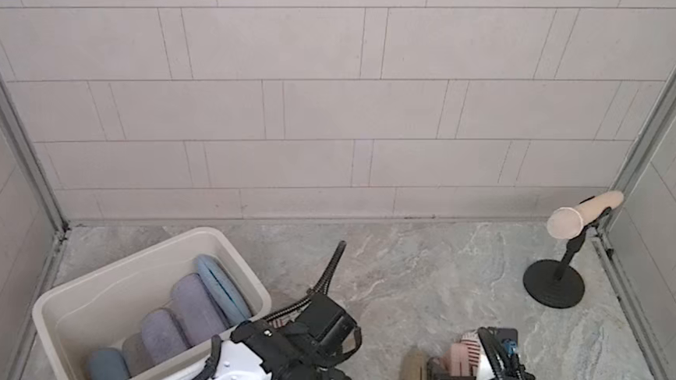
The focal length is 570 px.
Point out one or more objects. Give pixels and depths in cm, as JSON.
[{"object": "lilac case", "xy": [161, 335], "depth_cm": 95.2}, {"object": "dark grey oval case", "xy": [136, 353], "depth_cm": 97.3}, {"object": "pink microphone on black stand", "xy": [550, 282], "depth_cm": 110.4}, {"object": "cream plastic storage box", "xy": [97, 310], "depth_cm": 91.5}]
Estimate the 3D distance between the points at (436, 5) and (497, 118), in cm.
26.2
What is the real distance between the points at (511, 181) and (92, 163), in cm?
85.7
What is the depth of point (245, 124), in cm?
108.6
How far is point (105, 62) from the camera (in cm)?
98.5
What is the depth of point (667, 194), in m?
1.052
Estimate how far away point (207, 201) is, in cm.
122.4
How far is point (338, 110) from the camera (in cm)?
106.1
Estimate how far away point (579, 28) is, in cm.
94.6
